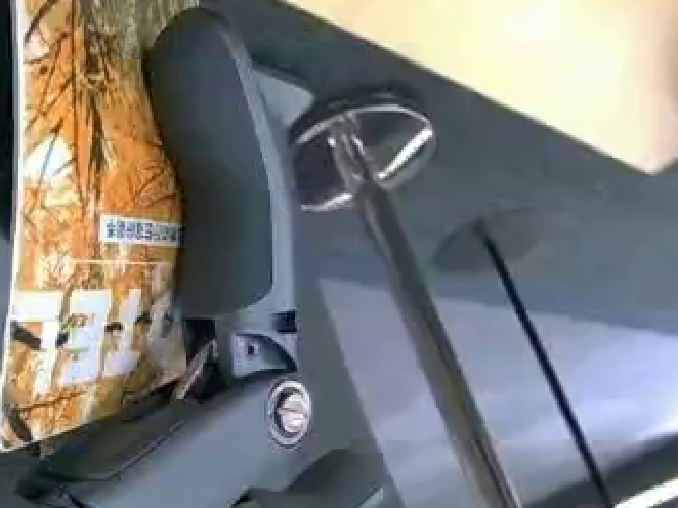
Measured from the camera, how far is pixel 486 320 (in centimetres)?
309.9

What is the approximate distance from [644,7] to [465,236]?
2.055m

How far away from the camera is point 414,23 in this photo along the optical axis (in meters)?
0.389

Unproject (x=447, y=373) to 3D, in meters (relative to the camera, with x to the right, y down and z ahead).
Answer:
(0.186, 0.214, 1.622)

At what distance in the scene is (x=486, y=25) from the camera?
0.408 m

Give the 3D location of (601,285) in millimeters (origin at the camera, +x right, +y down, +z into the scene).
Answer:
(877, 109, 3192)

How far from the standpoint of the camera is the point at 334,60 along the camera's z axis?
1.644m

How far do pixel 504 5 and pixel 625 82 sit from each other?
11.6 cm

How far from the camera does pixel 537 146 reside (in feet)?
7.201

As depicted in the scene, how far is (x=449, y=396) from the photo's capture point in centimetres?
160.5

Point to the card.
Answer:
[82,113]

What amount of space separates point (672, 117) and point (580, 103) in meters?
0.074

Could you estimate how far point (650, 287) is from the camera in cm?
339.6

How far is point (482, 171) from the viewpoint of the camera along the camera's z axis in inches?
86.63
